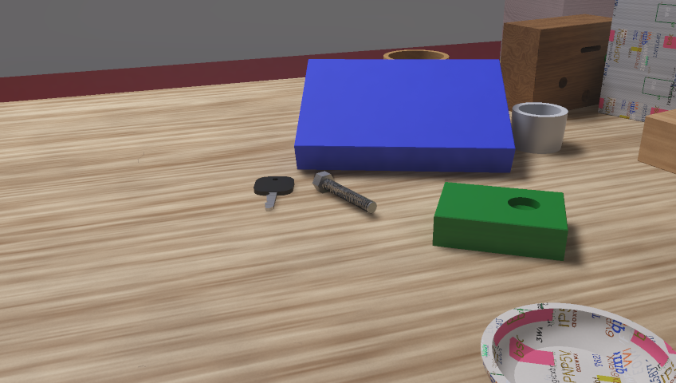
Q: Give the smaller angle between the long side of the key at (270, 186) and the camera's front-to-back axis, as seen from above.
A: 1°.
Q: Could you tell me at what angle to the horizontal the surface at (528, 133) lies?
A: 87°.
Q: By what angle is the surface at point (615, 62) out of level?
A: 90°.
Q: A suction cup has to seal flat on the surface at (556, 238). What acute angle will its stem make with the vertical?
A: 90°.
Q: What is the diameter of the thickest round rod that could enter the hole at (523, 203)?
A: 1.8 cm.
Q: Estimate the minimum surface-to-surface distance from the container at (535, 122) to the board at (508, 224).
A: 12.0 cm.
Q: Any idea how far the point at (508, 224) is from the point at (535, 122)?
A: 17.2 cm.
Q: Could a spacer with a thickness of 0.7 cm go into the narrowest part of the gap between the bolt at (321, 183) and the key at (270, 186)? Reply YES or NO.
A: YES.
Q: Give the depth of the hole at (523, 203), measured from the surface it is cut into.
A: 0.5 cm.
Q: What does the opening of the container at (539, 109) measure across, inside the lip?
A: 3.3 cm.
